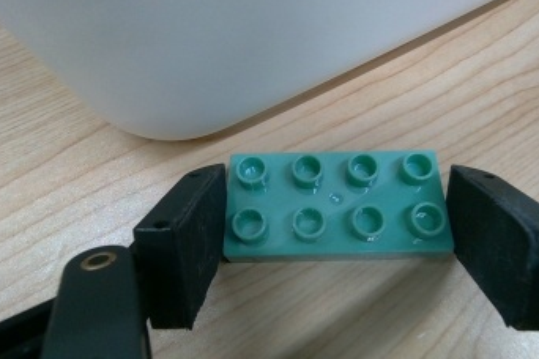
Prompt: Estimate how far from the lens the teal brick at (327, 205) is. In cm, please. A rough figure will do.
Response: 9 centimeters

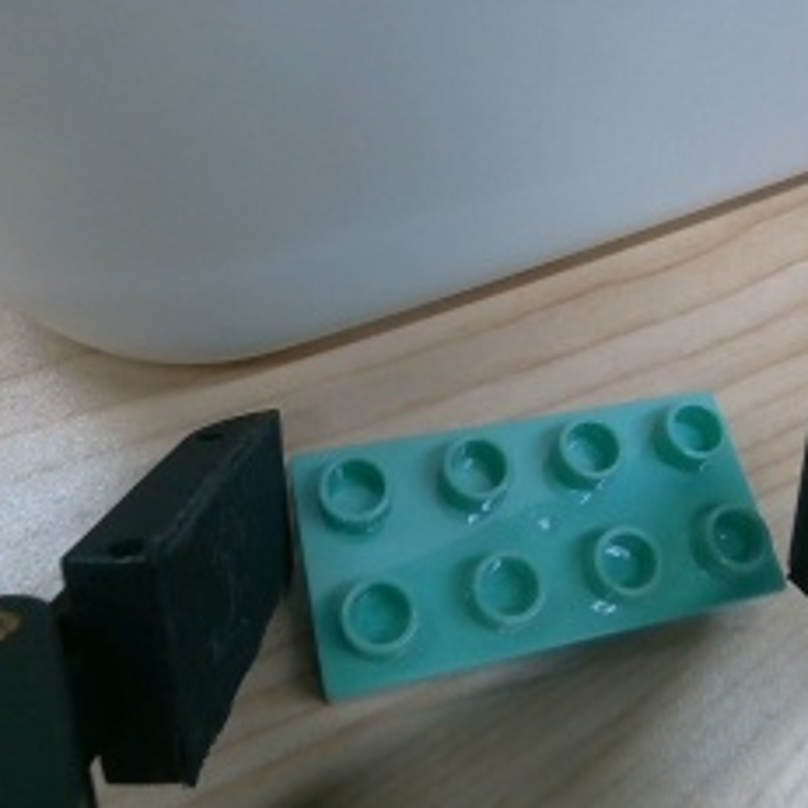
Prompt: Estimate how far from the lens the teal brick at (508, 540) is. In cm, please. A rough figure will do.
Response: 10 centimeters

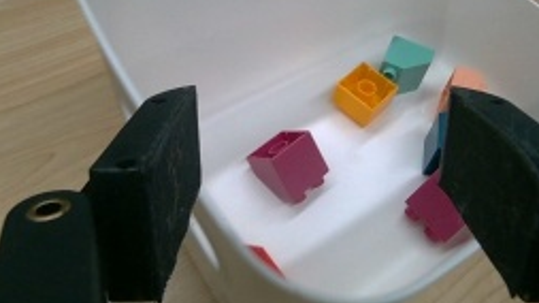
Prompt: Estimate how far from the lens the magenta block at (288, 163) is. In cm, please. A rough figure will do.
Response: 27 centimeters

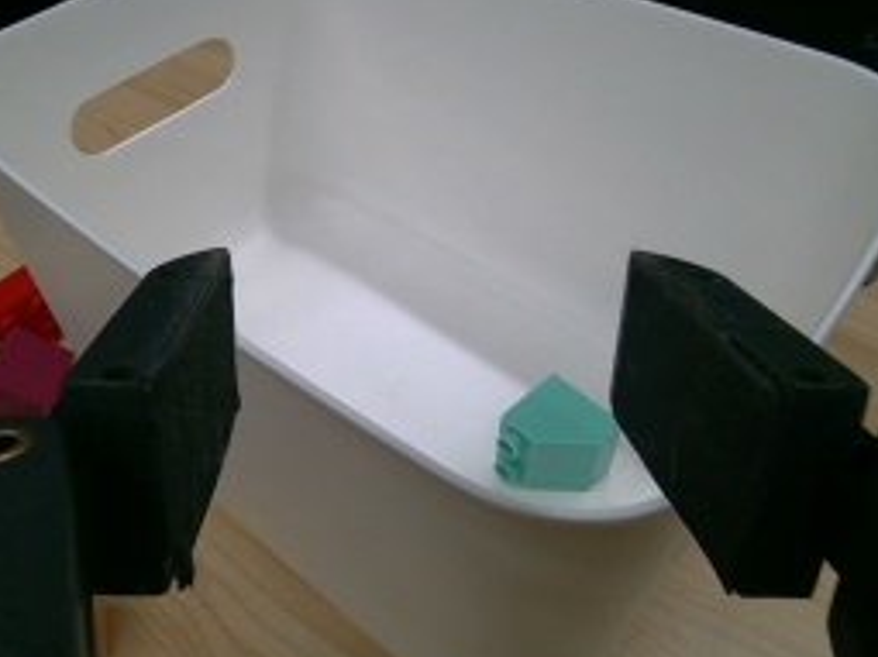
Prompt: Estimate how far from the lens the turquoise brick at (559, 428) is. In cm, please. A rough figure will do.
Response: 26 centimeters

